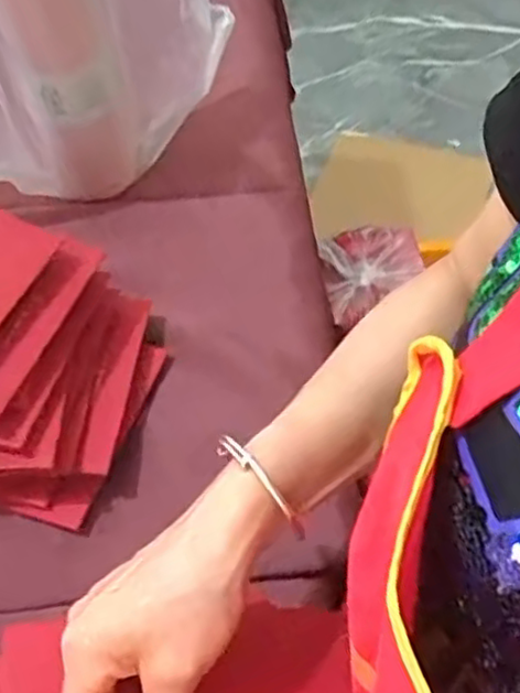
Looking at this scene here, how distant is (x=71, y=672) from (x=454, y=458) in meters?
0.18

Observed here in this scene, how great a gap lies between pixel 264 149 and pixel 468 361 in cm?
48.7

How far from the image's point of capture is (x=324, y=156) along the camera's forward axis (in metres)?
2.01

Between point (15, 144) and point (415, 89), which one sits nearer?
point (15, 144)

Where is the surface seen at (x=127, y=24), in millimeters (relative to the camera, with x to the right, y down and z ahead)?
(-95, -231, 557)

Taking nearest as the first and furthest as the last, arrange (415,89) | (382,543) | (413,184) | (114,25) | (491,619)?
(491,619) → (382,543) → (114,25) → (413,184) → (415,89)

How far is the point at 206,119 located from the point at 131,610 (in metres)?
0.48

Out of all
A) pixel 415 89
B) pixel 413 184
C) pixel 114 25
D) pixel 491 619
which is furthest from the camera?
pixel 415 89

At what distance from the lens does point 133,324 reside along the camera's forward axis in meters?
0.52

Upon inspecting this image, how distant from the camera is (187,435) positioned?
50.2 centimetres

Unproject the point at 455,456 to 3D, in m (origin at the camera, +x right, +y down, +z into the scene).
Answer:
(0.054, 0.031, 0.208)

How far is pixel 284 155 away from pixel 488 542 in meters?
0.51

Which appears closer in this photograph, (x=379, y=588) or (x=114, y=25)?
(x=379, y=588)

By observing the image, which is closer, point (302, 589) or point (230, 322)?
point (302, 589)

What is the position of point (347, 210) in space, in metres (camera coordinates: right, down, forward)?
(0.219, -0.336, 1.904)

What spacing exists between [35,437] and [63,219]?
0.24m

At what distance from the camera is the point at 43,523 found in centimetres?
46.5

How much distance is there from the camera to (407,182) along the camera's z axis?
6.364ft

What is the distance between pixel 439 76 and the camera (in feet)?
7.10

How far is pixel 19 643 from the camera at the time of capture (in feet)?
1.26

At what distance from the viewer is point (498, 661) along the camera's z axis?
0.624ft

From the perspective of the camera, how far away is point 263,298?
57.4 centimetres

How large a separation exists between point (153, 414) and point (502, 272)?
320 millimetres
